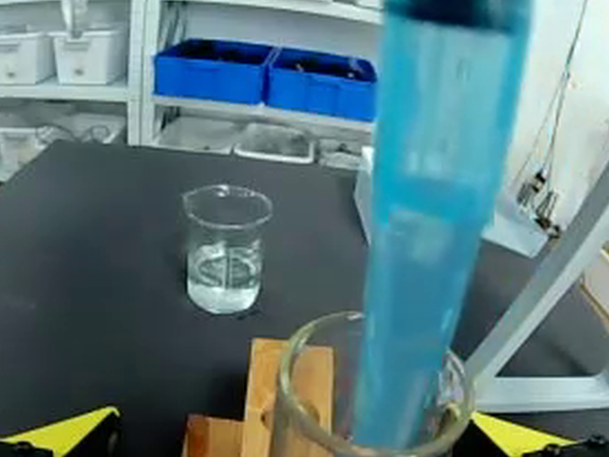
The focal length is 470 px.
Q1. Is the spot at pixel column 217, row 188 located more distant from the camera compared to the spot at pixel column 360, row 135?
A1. no

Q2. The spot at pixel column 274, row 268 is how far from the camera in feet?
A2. 1.4 feet

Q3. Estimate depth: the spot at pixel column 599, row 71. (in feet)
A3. 7.0 feet

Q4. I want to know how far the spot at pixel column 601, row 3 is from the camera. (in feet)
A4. 6.4 feet

